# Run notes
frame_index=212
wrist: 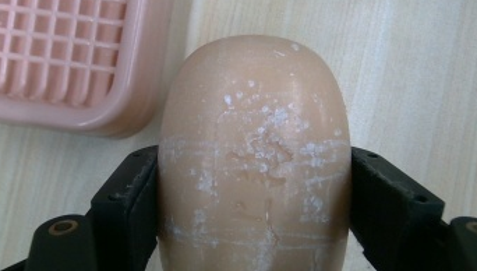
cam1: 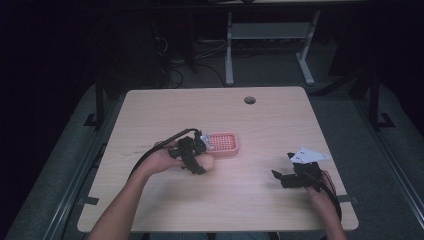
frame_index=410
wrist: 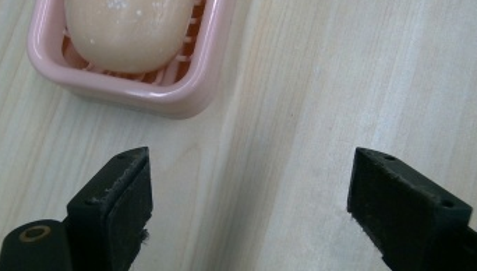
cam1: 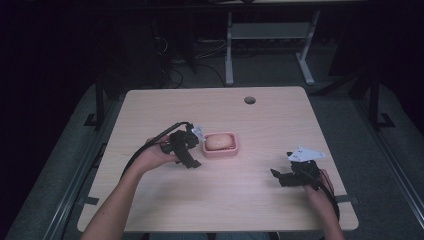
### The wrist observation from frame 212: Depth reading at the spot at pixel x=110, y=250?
~66 millimetres

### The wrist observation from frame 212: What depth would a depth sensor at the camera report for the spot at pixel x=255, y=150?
~74 millimetres

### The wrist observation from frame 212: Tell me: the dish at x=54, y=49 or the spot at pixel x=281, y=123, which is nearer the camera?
the spot at pixel x=281, y=123

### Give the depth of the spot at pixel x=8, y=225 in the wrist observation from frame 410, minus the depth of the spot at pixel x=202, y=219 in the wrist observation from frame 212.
82 millimetres

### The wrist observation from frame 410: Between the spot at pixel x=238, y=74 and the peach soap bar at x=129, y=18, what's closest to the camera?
the peach soap bar at x=129, y=18

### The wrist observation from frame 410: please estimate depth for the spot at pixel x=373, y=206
~88 millimetres

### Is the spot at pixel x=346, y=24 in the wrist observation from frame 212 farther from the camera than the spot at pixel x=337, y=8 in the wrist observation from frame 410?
nope

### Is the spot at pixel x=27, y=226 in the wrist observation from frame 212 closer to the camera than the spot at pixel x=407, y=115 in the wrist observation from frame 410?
yep

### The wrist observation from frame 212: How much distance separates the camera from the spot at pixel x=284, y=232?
~74 millimetres

